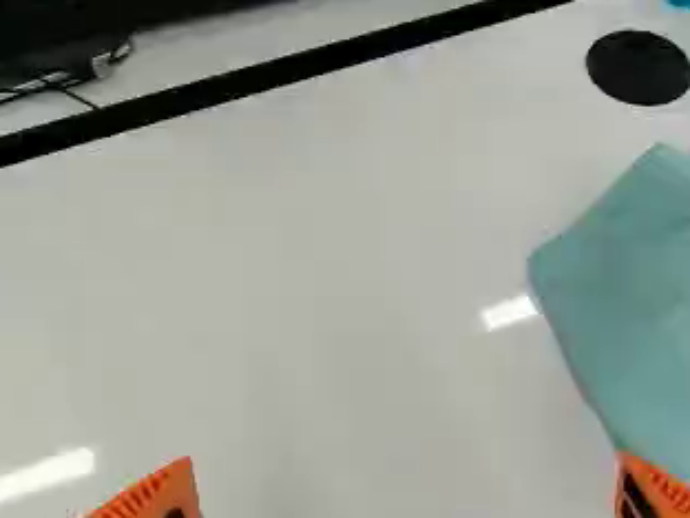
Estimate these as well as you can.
Prompt: please estimate depth for pixel (264, 470)
Round it.
Response: Somewhere near 12 inches.

Prompt: How far off is the shiny white table at pixel (343, 299) from whoever took this picture? Round it.
Response: I'd estimate 15 inches.

Prompt: How far is pixel (410, 229) from where the picture was taken? Round it.
Response: Around 16 inches.

Prompt: What's the depth of pixel (326, 131) in this frame? Round it.
Response: Depth: 18 inches.

